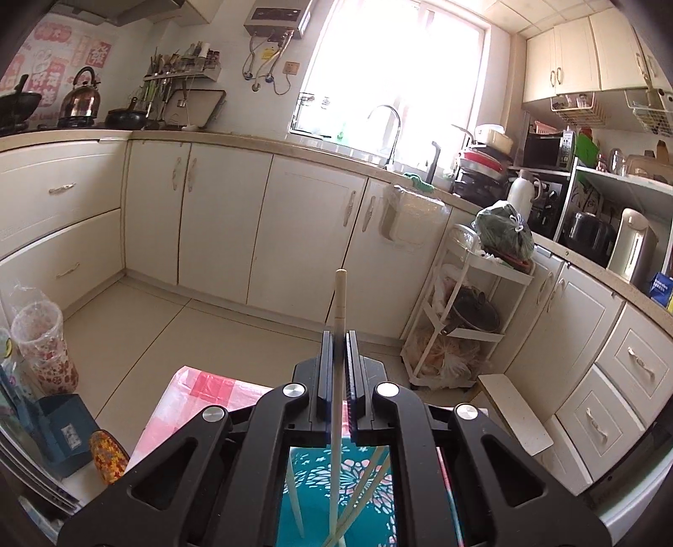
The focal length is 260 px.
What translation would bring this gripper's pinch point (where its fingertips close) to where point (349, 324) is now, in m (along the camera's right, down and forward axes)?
(0.069, 0.199, 1.050)

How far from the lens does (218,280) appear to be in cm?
109.6

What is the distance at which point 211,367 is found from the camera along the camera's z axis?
84.2 centimetres

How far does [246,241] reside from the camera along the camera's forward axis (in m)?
1.02

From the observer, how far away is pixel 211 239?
3.334ft

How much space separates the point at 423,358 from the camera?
3.094 ft

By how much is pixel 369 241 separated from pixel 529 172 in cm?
90.2

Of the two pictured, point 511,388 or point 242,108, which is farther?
point 242,108

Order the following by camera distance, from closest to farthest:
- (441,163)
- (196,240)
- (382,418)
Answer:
(382,418) < (196,240) < (441,163)

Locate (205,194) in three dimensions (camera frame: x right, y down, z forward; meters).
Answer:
(-0.533, -0.327, 0.938)

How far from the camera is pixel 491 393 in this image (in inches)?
26.63

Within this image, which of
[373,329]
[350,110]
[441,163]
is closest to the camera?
[373,329]

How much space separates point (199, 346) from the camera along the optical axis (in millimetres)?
909

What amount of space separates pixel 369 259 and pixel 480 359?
0.69 meters

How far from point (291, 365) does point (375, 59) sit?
178.5cm

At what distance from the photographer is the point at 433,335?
91.1 cm

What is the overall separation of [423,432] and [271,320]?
1.18 meters

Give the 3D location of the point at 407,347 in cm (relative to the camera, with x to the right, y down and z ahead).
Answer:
(33.4, 33.6, 111.5)

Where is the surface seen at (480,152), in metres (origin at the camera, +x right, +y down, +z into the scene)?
(0.763, -0.634, 1.088)

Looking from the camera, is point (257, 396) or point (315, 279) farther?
point (315, 279)

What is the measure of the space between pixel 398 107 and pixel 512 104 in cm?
80.3

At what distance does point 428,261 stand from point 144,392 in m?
1.20

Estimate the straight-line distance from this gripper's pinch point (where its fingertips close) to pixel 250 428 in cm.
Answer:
7.5

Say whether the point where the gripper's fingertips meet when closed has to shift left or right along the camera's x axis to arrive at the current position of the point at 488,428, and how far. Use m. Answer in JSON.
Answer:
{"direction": "right", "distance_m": 0.044}

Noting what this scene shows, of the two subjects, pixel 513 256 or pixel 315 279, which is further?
pixel 315 279

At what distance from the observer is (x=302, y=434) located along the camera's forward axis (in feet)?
0.21

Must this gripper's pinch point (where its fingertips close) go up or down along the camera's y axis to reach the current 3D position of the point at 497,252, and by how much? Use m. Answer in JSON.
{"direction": "up", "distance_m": 0.110}
